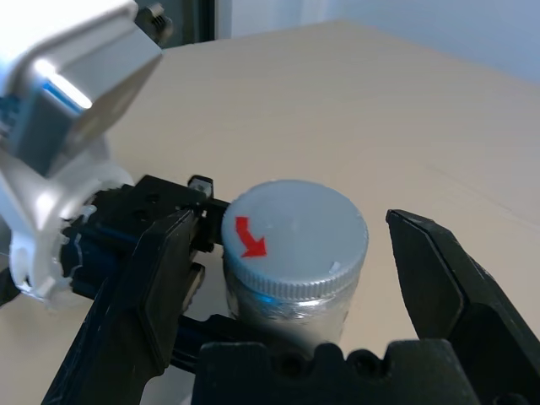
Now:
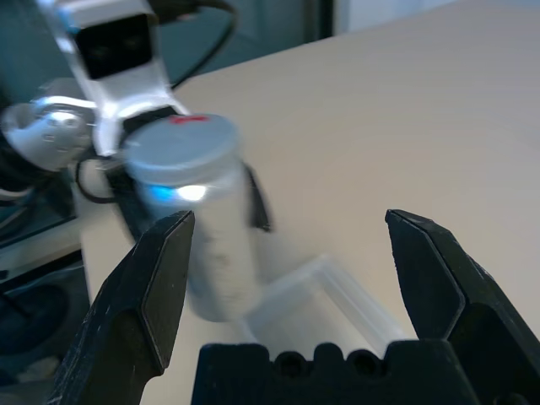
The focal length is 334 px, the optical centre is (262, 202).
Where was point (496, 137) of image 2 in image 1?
[399, 162]
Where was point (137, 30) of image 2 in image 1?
moved
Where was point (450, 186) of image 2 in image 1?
[372, 217]
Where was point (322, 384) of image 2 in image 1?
on the gripper
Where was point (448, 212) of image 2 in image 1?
[377, 248]
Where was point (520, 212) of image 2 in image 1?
hidden
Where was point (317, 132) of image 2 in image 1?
[221, 151]
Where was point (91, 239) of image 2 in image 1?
out of view
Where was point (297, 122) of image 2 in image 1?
[195, 137]
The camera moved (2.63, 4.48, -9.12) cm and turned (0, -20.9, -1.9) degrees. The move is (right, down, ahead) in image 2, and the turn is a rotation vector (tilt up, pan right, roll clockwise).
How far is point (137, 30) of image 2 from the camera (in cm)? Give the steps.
Same point in image 1: it moved, so can't triangulate
Estimated depth ≈ 18.1 cm
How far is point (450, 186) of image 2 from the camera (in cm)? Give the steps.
Same point in image 1: (372, 217)
Lens distortion: small
Corrected for the turn = (372, 217) rotated by (0, 20.9, 1.9) degrees = (533, 227)
Disparity in x = 533 - 450 = 83 px
Pixels from centre = 533 - 262 = 271 px
Depth = (focal length · move right - pixels from centre · move ahead) / disparity = (334 · 2.63 - 271 · (-9.12)) / 83 = (878.42 - (-2471.52)) / 83 = 3349.94 / 83 = 40.4 cm
